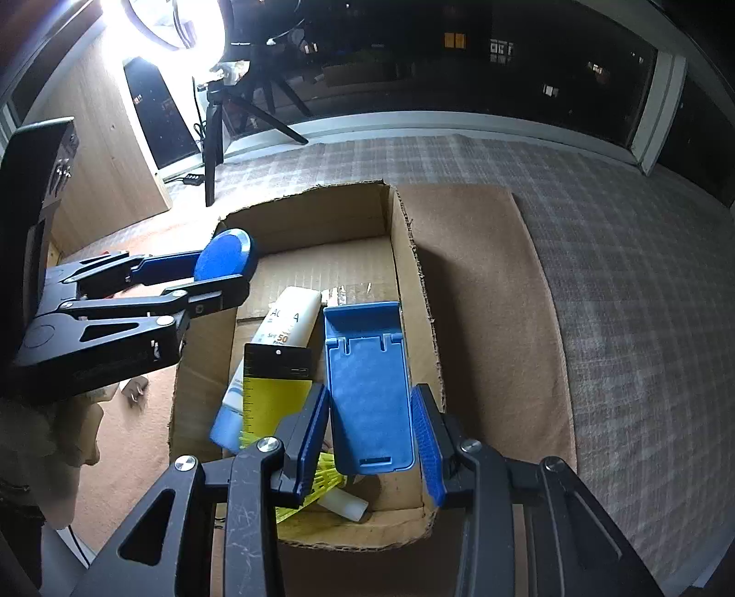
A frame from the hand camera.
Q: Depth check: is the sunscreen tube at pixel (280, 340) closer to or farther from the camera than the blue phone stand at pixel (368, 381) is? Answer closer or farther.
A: farther
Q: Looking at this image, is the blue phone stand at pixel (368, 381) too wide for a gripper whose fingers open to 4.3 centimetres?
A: no
